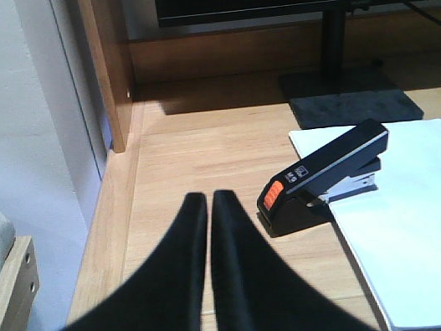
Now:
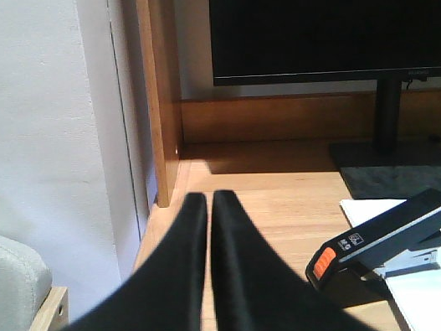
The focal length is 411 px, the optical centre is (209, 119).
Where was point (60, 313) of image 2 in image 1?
[27, 261]
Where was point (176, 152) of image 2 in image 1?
[128, 95]
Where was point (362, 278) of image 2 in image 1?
[308, 205]
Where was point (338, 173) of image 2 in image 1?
[287, 105]
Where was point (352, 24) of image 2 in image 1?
out of view
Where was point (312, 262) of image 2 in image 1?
[262, 195]
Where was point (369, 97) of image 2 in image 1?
[316, 27]
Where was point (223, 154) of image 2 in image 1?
[176, 94]
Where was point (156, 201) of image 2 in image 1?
[111, 147]
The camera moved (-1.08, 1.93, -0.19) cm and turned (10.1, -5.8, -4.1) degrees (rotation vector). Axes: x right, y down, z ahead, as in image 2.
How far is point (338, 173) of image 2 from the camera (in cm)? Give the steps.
Match in image 1: (287, 105)
Lens distortion: small
Without the rotation = (287, 105) rotated by (-10.1, 5.8, 4.1) degrees = (330, 186)
Parallax in y = 186 - 173 = 13 px
Pixels from centre = 186 - 119 = 67 px
Depth = (focal length × move down - pixels from centre × move ahead) / parallax = (411 × 1.93 - 67 × (-0.19)) / 13 = (793.23 - (-12.73)) / 13 = 805.96 / 13 = 62.0 cm
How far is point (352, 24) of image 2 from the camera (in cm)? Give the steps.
Match in image 1: out of view, so can't triangulate
Depth by eye ≈ 52.2 cm
